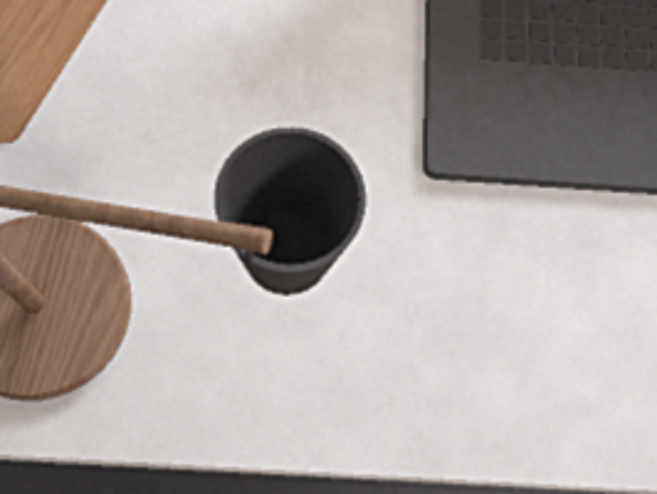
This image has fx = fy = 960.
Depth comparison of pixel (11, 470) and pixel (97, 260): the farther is pixel (11, 470).
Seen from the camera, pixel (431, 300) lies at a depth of sixty-nine centimetres.
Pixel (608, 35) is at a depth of seventy-four centimetres.
